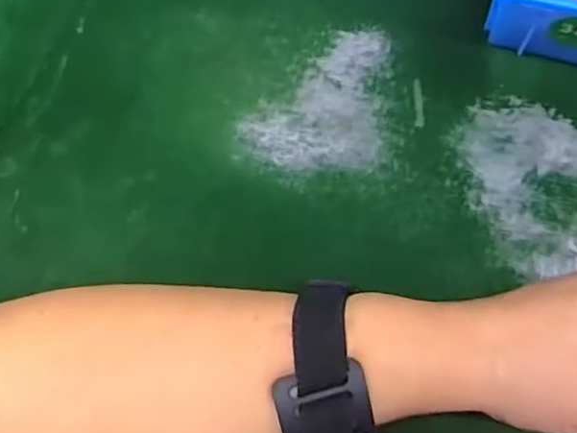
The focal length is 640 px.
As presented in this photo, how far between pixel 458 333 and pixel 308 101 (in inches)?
6.17

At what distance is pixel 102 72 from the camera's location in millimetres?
360

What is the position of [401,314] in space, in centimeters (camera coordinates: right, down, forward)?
(4.6, 3.9, 26.2)

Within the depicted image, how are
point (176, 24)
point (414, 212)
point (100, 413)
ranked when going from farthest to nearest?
point (176, 24) > point (414, 212) > point (100, 413)

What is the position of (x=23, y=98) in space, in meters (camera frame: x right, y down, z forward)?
(-0.145, -0.066, 0.360)

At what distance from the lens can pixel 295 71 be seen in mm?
354

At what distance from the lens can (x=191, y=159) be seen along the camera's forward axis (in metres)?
0.35

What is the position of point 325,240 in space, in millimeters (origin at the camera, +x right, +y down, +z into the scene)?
(20, 11, 330)

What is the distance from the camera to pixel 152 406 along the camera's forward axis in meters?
0.25

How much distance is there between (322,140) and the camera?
0.34 metres

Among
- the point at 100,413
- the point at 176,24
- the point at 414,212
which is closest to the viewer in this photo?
the point at 100,413

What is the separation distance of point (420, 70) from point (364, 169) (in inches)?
2.61

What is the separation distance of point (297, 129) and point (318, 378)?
145 millimetres

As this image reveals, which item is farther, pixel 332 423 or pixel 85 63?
pixel 85 63

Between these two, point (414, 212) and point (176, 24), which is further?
point (176, 24)

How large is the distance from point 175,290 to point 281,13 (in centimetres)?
17.6

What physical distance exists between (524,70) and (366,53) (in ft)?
0.29

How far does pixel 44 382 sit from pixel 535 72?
28.6 centimetres

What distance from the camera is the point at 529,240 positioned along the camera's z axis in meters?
0.32

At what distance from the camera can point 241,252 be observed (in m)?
0.33

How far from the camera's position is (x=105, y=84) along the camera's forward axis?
35.8 cm

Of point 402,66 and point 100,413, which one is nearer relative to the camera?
point 100,413

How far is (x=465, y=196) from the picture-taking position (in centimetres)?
32.9
